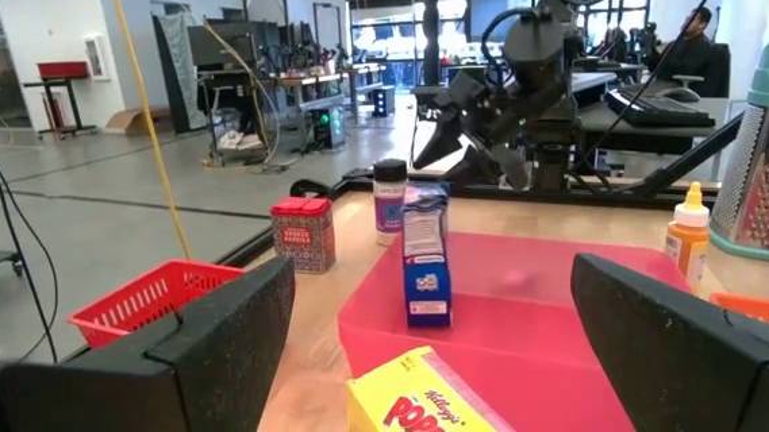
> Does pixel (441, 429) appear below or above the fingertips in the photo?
below
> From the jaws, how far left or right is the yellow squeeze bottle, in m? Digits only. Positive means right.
0.271
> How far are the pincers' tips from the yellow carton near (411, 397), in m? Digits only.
0.077
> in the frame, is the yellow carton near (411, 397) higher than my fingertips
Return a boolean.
false
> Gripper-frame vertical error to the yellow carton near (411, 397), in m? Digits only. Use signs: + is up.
-0.071
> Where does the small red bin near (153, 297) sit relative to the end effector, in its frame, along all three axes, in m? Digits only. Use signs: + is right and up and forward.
-0.233, -0.176, 0.253
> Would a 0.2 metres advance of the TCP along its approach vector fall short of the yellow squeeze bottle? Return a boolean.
true
